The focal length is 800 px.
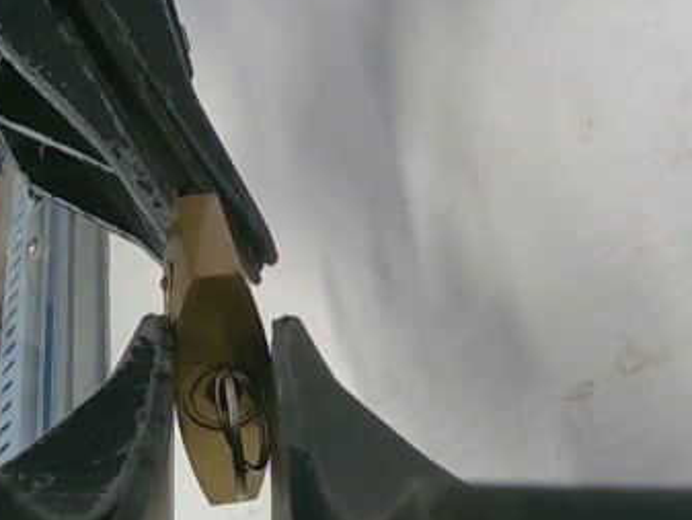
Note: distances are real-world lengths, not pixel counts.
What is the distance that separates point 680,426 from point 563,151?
68 mm

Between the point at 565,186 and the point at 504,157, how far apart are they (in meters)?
0.021

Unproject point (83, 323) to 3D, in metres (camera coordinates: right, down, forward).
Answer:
(-0.124, 0.030, 0.366)

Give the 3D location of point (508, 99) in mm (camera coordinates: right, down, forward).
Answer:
(41, -42, 213)

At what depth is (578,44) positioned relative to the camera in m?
0.202

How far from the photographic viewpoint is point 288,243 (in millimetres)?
263

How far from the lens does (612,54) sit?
0.194 meters

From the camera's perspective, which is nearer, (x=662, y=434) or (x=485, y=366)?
(x=662, y=434)

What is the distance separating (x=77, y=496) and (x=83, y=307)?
32.0 centimetres

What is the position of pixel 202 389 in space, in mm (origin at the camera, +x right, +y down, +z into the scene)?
(-24, 21, 131)

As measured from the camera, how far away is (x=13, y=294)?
1.451 ft

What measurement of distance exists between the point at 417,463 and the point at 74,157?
0.519 ft

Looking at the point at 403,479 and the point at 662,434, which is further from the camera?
the point at 662,434

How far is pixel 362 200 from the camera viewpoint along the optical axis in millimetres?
243

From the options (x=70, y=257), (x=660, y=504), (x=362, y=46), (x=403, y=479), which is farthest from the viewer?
(x=70, y=257)

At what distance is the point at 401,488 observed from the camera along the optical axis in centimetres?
7.5

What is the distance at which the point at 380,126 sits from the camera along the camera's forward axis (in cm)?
24.6

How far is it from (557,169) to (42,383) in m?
0.284

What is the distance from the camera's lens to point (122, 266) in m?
0.347

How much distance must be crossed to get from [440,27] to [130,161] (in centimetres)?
10.8

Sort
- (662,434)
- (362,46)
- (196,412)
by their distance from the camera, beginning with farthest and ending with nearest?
(362,46) > (662,434) > (196,412)

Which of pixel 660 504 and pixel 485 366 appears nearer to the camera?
pixel 660 504

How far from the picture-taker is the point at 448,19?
0.238 m
